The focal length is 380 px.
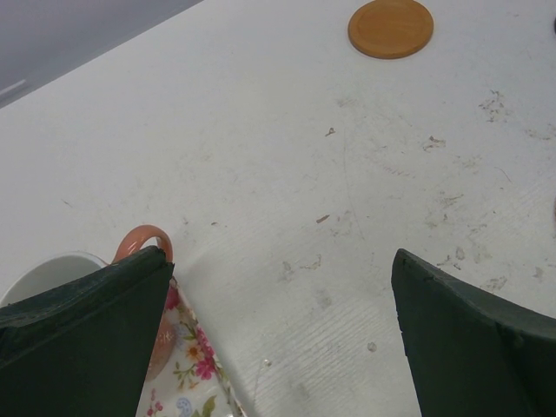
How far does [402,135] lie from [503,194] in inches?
3.89

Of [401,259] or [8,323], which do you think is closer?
[8,323]

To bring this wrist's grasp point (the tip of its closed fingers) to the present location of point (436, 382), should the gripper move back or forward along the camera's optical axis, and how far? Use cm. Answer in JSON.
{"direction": "back", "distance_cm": 4.9}

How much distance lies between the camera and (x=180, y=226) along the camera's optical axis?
1.131ft

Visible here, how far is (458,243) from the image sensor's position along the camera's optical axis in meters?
0.29

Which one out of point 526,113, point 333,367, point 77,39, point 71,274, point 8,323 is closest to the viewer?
point 8,323

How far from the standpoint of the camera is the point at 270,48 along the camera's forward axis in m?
0.43

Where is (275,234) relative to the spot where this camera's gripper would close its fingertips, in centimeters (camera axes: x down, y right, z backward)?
(0.3, -0.1, -17.4)

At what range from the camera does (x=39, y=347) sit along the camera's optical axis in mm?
75

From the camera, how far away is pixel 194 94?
0.42 metres

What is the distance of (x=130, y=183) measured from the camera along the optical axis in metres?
0.38

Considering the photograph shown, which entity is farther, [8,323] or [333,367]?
[333,367]

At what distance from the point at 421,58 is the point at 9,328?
0.41 m

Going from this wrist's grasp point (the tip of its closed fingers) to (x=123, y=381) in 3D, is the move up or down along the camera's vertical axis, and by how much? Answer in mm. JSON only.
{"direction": "down", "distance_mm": 32}

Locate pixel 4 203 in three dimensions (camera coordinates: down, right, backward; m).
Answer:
(-0.005, -0.285, -0.398)

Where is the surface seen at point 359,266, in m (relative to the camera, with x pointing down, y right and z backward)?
(0.046, 0.065, -0.297)

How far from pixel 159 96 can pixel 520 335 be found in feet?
1.41

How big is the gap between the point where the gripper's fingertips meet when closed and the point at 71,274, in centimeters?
15.5

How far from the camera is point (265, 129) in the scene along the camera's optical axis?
37.7 centimetres

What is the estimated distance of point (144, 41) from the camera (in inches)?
18.79

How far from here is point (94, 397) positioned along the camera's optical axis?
96mm

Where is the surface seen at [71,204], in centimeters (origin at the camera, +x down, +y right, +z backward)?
(-0.4, -20.6, -38.0)

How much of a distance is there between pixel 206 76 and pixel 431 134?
0.25m

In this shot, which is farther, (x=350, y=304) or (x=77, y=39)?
(x=77, y=39)

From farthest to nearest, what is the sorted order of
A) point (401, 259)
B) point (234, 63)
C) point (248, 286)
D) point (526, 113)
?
point (234, 63) > point (526, 113) > point (248, 286) > point (401, 259)

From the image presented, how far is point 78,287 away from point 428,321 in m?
0.10

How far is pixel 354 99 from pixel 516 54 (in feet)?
0.54
